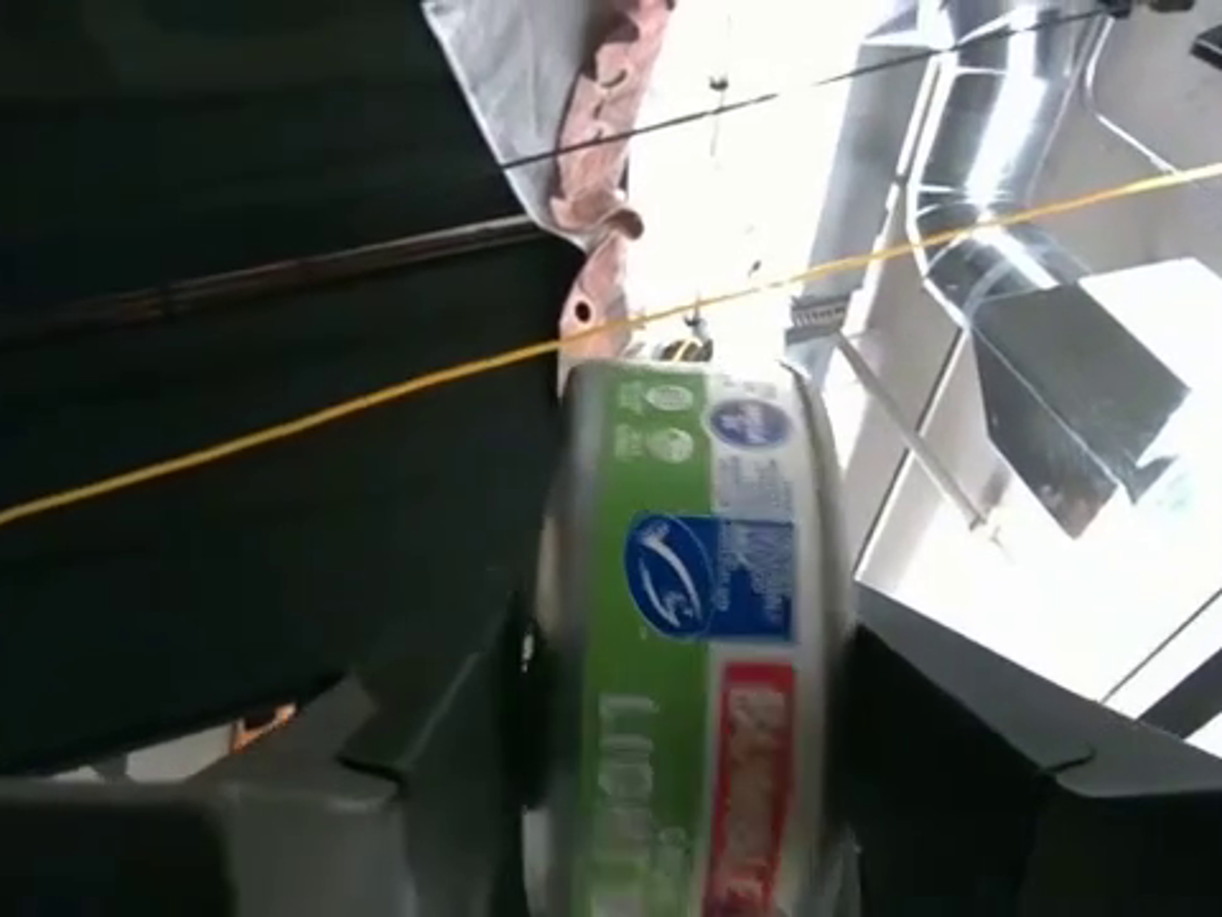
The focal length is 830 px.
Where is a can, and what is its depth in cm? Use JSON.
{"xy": [696, 615], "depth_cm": 8.2}
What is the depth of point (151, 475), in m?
1.53
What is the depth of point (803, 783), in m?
0.08
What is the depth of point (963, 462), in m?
2.31
